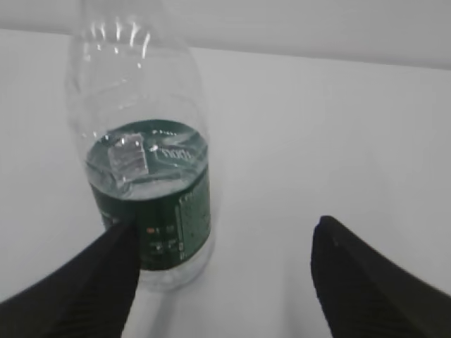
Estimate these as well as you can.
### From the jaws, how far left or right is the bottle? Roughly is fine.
Left: 82 mm

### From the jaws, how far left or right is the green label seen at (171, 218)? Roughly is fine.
Left: 21 mm

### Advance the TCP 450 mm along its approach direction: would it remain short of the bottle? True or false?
False

